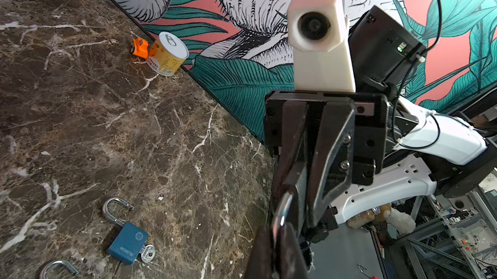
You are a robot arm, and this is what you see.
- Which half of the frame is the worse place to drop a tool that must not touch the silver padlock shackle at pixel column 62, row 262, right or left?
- Left
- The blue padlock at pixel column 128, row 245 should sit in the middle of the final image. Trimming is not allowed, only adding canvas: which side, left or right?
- Left
